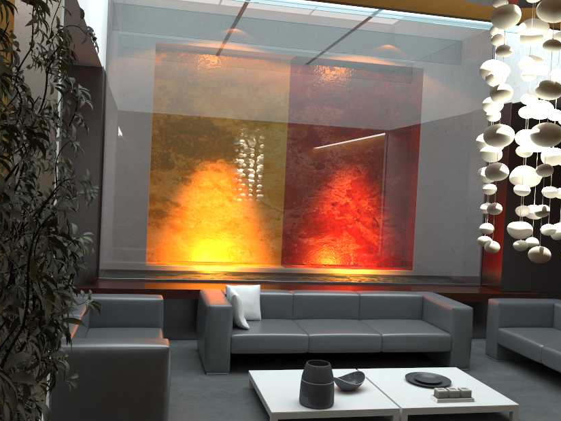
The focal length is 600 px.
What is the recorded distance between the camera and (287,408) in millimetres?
4477

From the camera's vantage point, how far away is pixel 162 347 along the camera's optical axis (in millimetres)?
4115

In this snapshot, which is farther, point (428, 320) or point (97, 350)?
point (428, 320)

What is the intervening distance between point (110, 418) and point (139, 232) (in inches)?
133

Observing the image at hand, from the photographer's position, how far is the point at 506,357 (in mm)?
6664

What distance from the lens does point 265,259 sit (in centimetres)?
752

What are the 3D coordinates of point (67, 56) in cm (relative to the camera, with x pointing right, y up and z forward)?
(-95, 69, 269)

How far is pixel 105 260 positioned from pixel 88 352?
3.22 meters

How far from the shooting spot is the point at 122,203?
711 centimetres

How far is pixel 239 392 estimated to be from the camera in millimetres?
5206

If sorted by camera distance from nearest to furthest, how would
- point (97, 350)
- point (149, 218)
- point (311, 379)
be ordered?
point (97, 350), point (311, 379), point (149, 218)

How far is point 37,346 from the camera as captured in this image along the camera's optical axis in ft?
5.25

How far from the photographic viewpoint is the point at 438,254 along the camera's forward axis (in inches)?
316

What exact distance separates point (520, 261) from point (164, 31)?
5282mm

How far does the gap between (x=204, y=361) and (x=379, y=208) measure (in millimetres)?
3275

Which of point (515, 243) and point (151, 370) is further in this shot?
point (151, 370)

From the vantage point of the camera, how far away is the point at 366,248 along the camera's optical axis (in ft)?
25.6

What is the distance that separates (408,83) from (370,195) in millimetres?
1531

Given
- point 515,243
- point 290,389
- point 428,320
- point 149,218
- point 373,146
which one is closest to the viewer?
point 515,243

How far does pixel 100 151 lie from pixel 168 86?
3.77ft

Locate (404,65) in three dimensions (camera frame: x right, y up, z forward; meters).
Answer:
(1.60, 1.87, 7.81)

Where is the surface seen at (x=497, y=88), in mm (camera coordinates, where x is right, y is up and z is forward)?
(1075, 607, 2995)
